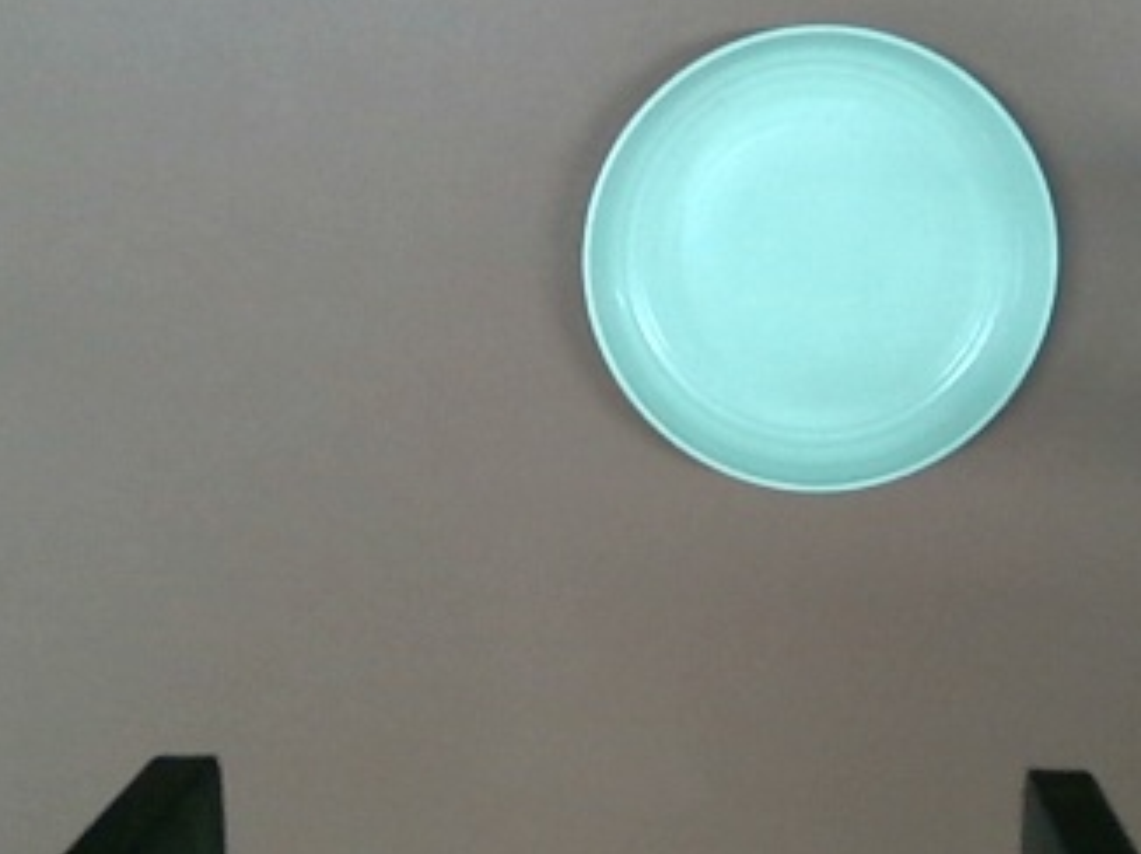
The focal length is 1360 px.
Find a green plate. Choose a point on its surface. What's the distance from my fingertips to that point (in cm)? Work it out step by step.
Where the fingertips would meet: at (625, 835), depth ≈ 16.4 cm
Green plate: at (820, 236), depth ≈ 59.2 cm
Ahead = object depth - fingertip depth = 59.2 - 16.4 = 42.8 cm
Right of the fingertips ≈ 5.8 cm
Down from the fingertips ≈ -10.0 cm
Straight-line distance = sqrt(ahead^2 + right^2 + down^2) = sqrt(42.8^2 + 5.8^2 + (-10.0)^2) = 44.3 cm
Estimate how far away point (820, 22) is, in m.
0.578
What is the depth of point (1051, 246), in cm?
56.7
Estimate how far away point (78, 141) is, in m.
0.594
